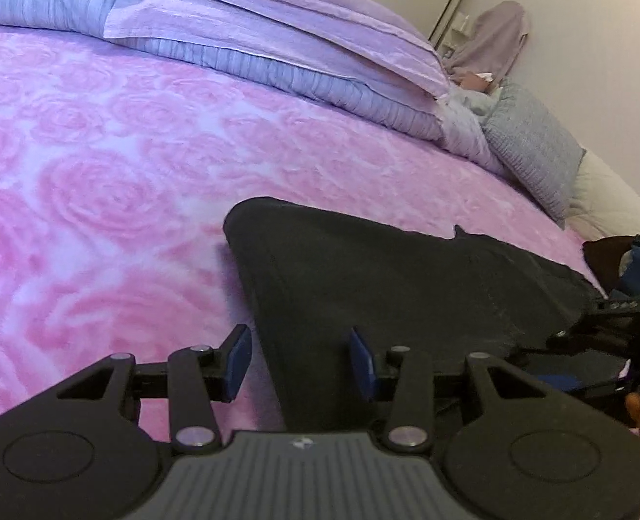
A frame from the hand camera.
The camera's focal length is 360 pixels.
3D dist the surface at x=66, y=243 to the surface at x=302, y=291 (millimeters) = 153
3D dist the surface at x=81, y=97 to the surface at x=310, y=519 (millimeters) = 481
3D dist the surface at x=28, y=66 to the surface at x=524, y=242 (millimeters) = 927
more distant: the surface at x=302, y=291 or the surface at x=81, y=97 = surface at x=81, y=97
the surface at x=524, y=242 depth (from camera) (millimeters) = 654
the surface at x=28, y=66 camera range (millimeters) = 351
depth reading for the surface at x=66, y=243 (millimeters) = 191
